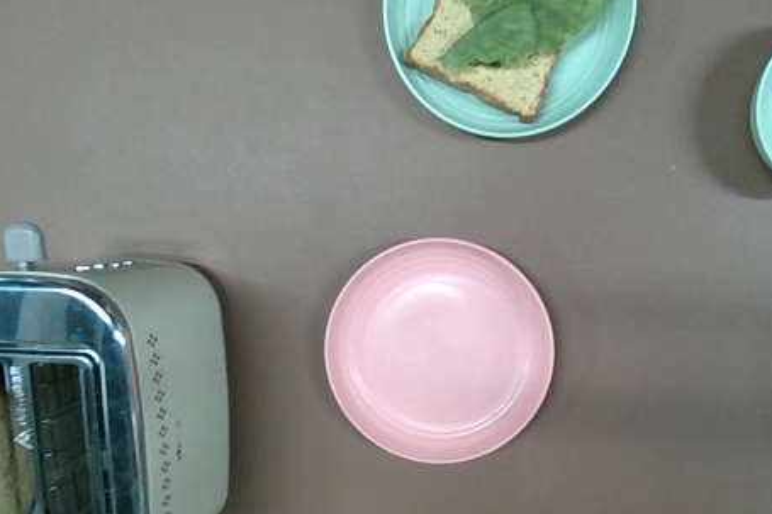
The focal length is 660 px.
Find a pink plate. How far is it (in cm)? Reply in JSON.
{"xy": [440, 346], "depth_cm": 59.1}
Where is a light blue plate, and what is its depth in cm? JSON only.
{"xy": [587, 67], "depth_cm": 52.7}
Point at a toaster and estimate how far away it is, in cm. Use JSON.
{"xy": [104, 351], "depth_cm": 42.3}
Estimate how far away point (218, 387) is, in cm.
56.9
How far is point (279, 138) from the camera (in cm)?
56.5
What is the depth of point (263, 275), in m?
0.589
